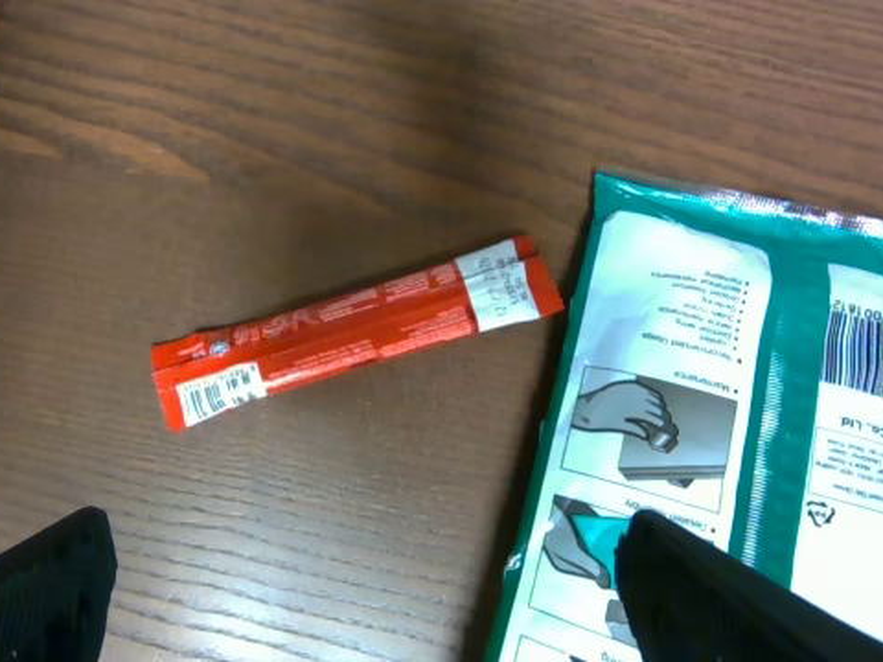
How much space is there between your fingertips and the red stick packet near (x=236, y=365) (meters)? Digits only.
0.139
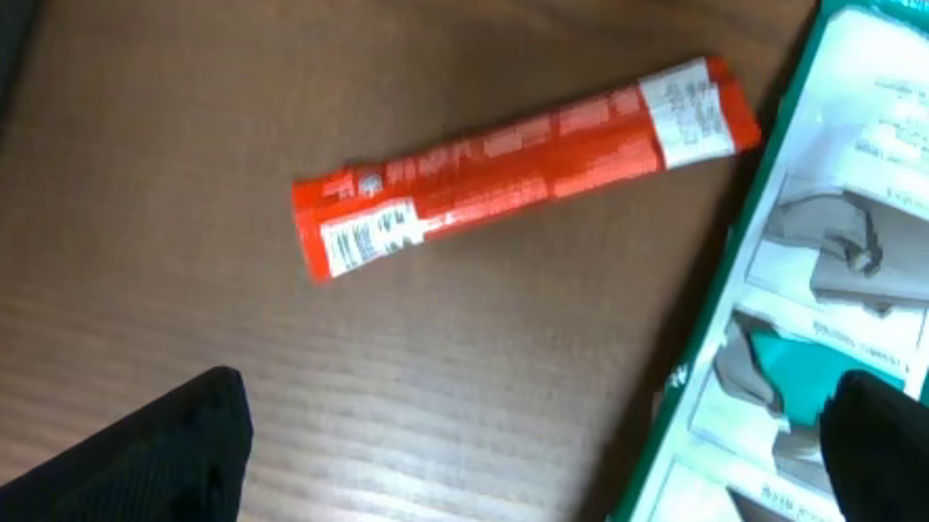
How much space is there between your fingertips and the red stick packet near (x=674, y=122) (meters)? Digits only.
0.149
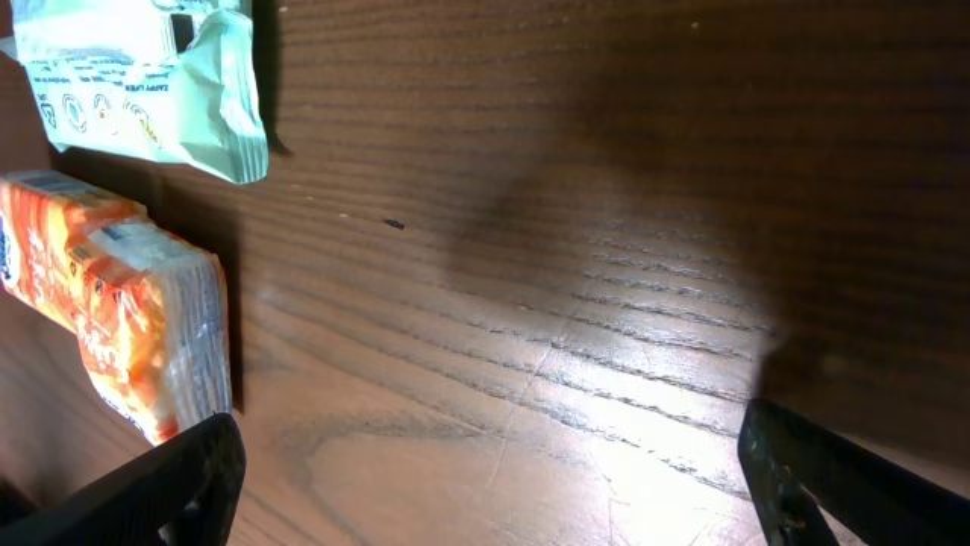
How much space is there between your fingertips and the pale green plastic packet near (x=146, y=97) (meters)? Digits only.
0.129
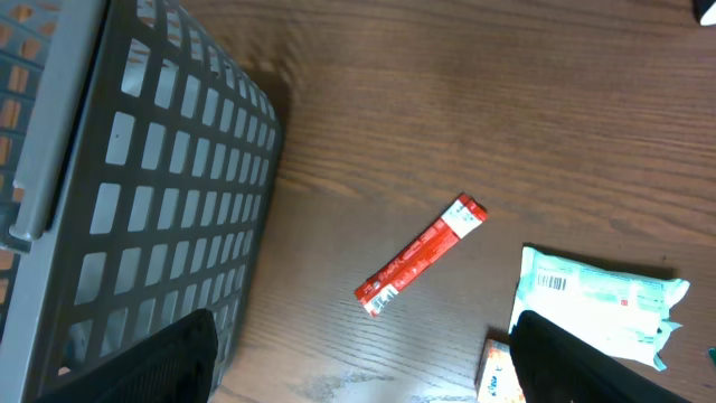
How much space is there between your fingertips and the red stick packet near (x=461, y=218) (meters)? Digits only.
0.289
